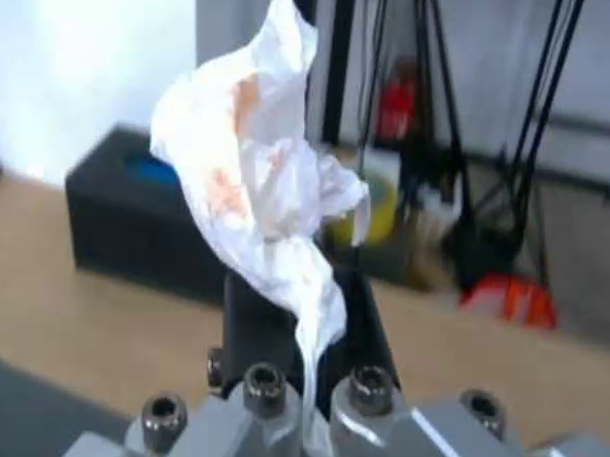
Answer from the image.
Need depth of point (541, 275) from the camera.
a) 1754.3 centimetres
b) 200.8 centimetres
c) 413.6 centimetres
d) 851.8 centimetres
b)
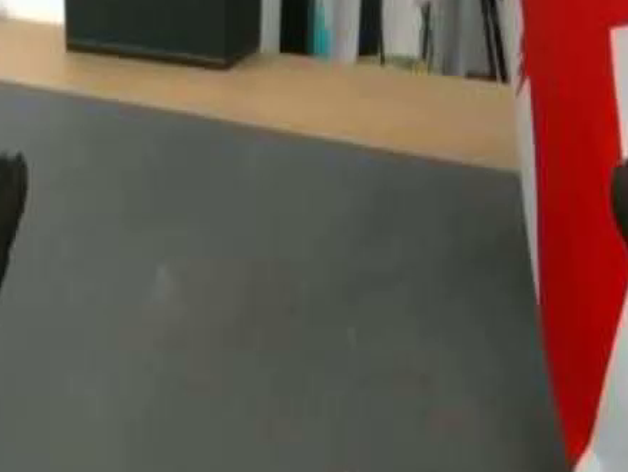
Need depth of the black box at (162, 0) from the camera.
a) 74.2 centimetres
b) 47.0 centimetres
a)
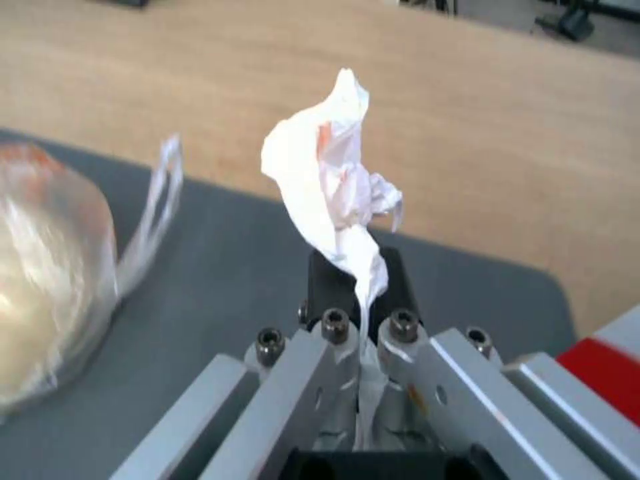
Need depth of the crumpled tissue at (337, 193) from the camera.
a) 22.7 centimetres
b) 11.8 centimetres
b)
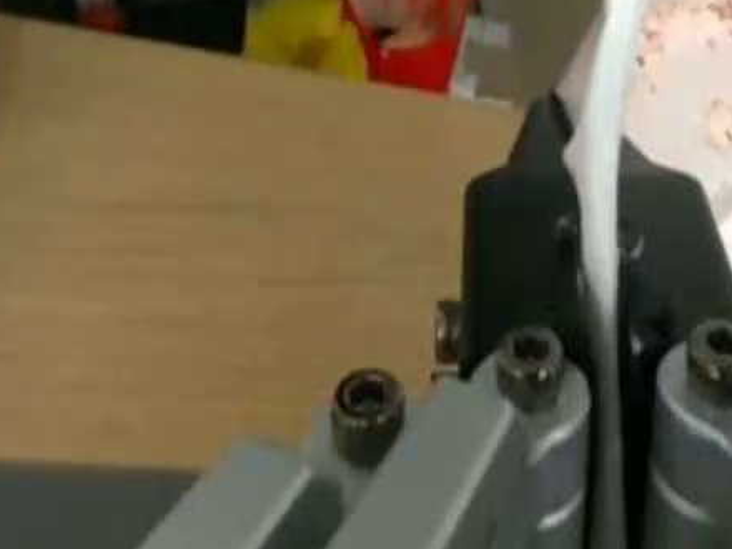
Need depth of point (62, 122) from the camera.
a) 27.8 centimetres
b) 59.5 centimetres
b)
